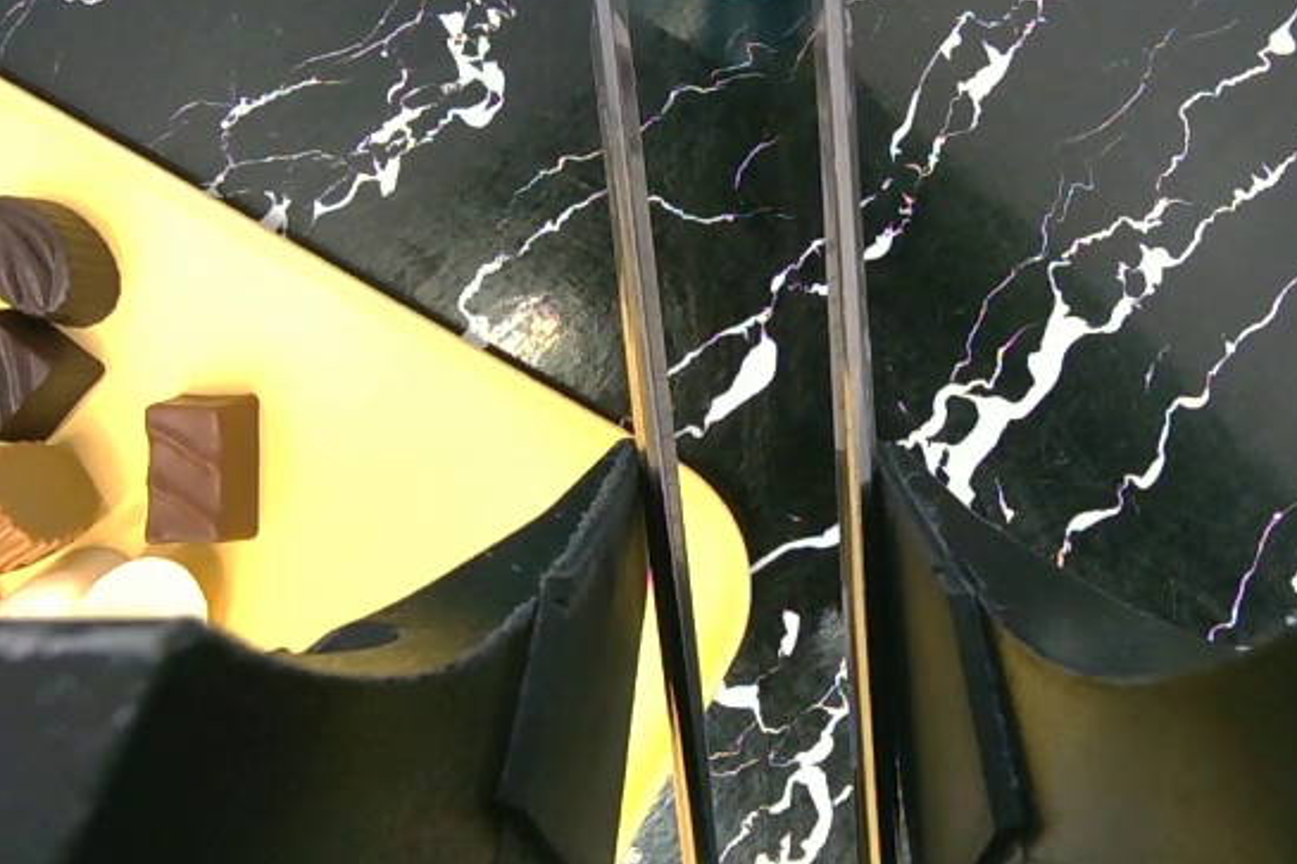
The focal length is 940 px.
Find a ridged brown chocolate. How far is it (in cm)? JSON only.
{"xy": [48, 370], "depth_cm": 21.8}
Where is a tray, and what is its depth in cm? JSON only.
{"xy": [412, 451], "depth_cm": 23.1}
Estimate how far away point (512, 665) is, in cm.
6.9
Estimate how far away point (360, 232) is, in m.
0.237
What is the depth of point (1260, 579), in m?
0.236
